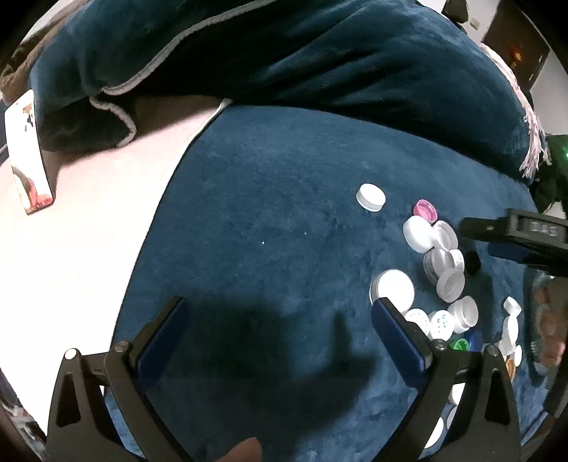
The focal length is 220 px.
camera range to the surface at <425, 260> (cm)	18
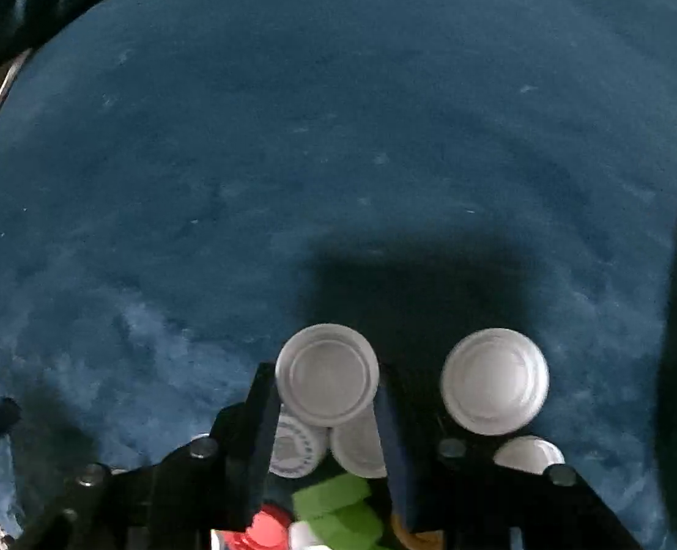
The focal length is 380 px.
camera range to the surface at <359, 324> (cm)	17
